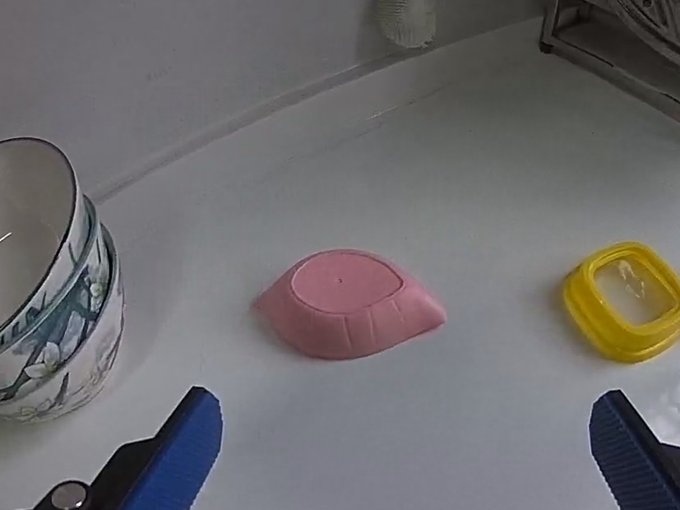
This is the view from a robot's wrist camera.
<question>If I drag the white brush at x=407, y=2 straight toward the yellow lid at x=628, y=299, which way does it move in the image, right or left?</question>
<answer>right</answer>
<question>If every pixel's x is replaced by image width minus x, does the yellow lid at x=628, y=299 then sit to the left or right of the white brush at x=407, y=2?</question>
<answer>left</answer>
